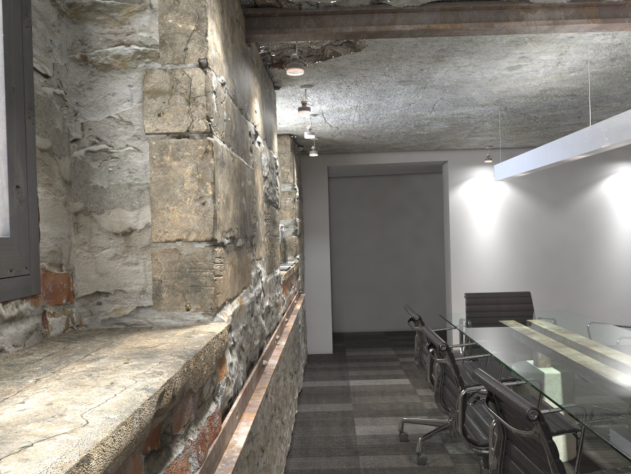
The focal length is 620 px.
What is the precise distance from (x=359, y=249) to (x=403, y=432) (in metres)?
4.30

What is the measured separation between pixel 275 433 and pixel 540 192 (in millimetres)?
4673

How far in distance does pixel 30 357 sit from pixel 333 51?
218 cm

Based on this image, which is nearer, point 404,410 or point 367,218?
point 404,410

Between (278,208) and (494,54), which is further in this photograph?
(278,208)

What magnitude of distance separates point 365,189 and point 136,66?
6.47 metres

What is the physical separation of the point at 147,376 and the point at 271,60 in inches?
93.1

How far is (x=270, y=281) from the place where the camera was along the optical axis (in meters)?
2.98

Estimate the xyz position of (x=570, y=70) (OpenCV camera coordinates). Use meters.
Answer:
(1.39, -0.91, 3.35)

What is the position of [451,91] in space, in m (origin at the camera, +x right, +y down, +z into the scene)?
(0.84, -0.90, 3.81)

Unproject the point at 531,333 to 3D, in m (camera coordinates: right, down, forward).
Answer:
(1.20, 0.54, 3.41)

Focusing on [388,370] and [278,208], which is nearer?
[278,208]

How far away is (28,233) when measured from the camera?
1.37 meters

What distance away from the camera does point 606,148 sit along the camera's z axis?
263 cm

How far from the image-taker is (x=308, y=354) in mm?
6631

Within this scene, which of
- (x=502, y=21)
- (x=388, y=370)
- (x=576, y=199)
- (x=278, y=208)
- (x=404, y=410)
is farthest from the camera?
(x=576, y=199)

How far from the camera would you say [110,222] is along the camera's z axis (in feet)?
5.24

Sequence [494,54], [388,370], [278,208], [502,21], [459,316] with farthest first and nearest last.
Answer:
[388,370], [459,316], [278,208], [494,54], [502,21]

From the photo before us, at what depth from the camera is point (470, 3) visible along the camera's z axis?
234cm

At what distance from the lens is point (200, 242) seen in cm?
160

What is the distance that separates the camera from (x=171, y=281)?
1.60 m

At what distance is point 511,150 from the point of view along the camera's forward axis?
6.57 metres

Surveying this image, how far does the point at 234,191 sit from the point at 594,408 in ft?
4.43
